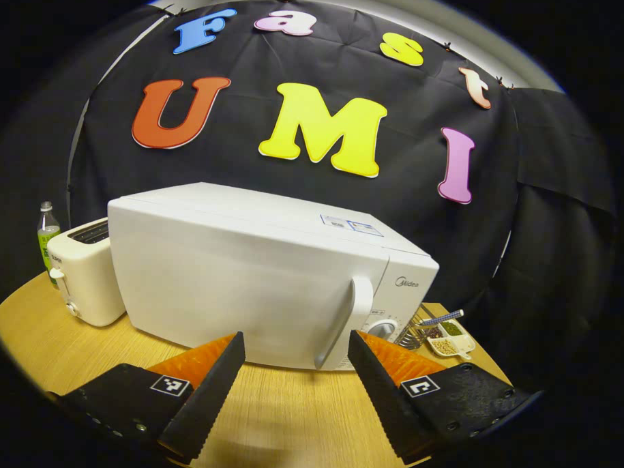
**What's nearer the camera in this picture, the handle near column 352, row 322 or the surface at column 427, row 166?**
Of the handle near column 352, row 322 and the surface at column 427, row 166, the lower depth value goes to the handle near column 352, row 322.

**distance camera the surface at column 417, row 184**
From the viewpoint of this photo, the surface at column 417, row 184 is 587mm away.

**Tell me the distance between the camera and the microwave oven near column 270, row 279.**
The distance between the camera and the microwave oven near column 270, row 279 comes out to 213mm.

**Compute the depth of the surface at column 348, row 258 in camera coordinates.**
The depth at the surface at column 348, row 258 is 209mm.

**Depth to the surface at column 320, row 224, please.**
From the lens, the surface at column 320, row 224 is about 268mm away.

**Are the camera and the surface at column 357, row 346 less than 60mm apart?**
No.

